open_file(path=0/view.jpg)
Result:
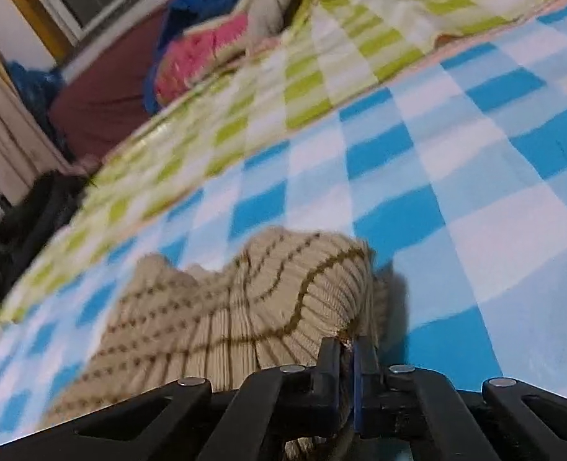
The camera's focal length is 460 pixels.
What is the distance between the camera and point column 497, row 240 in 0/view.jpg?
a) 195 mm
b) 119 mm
a
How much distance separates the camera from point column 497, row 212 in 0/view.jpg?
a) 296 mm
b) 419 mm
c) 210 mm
c
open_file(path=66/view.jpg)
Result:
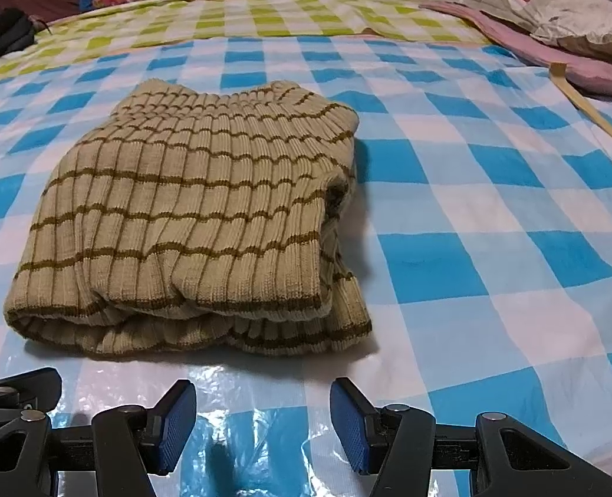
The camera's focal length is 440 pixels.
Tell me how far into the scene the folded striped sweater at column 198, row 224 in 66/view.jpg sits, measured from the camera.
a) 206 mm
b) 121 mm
a
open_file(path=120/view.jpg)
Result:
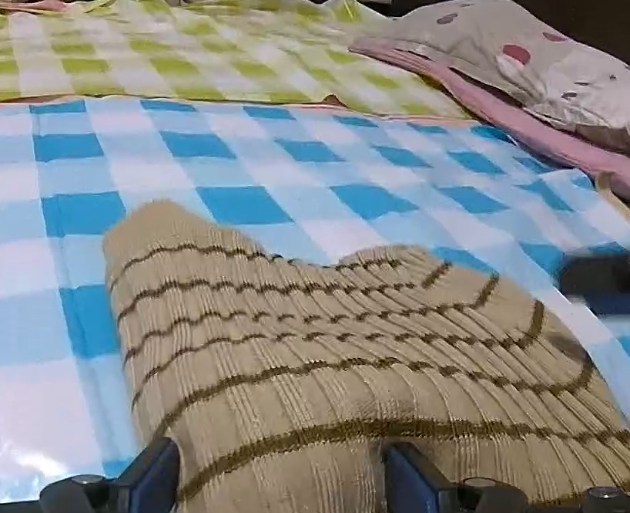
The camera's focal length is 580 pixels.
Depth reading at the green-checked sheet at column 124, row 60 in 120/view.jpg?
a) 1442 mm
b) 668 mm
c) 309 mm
b
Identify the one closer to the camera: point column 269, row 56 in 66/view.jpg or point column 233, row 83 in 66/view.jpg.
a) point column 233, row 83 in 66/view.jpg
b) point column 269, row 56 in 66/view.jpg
a
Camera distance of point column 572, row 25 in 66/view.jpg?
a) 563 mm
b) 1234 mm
a
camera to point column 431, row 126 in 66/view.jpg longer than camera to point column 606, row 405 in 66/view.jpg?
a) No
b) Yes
b
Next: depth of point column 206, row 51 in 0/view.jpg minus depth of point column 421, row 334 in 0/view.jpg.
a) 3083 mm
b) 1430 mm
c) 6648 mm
b
